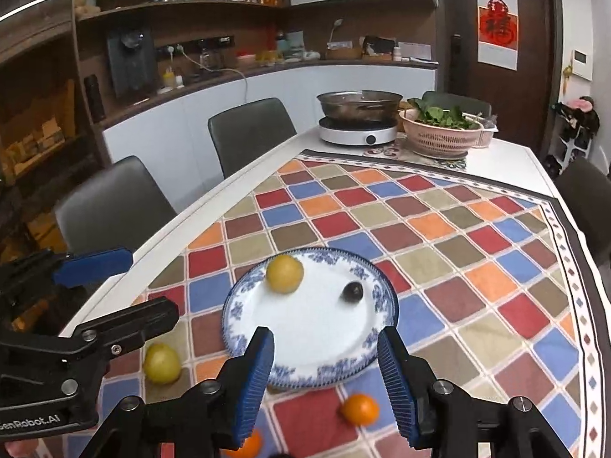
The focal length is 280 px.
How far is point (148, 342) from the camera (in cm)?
31.2
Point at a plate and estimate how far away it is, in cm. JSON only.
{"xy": [325, 338], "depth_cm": 31.0}
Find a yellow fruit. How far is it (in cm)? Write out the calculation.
Location: (284, 272)
Endpoints: (278, 292), (290, 256)
Size in the image = √((290 − 278)² + (292 − 256)²) = 38 px
True size ≈ 4.9 cm
Distance = focal length × true size / size in the image = 280 × 4.9 / 38 = 36.1 cm
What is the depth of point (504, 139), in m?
1.798
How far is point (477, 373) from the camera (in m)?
0.258
